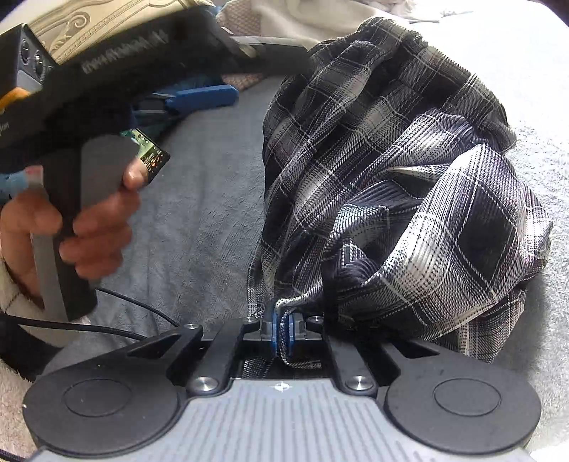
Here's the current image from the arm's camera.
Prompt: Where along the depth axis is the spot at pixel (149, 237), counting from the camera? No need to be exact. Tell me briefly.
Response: Around 363 mm.

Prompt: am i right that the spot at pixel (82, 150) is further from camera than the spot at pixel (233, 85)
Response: No

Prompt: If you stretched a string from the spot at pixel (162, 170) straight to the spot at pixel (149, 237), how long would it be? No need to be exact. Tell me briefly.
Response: I'd say 191 mm.

